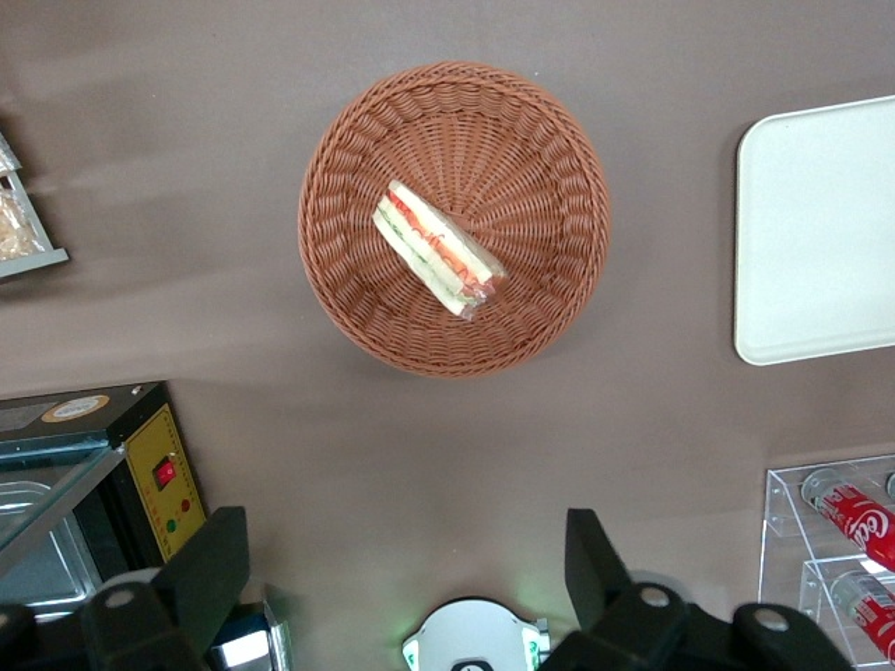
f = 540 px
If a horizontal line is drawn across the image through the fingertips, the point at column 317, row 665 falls below it.
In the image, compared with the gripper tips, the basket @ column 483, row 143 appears higher.
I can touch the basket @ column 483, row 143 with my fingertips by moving 45 millimeters to the right, 182 millimeters up and 395 millimeters forward.
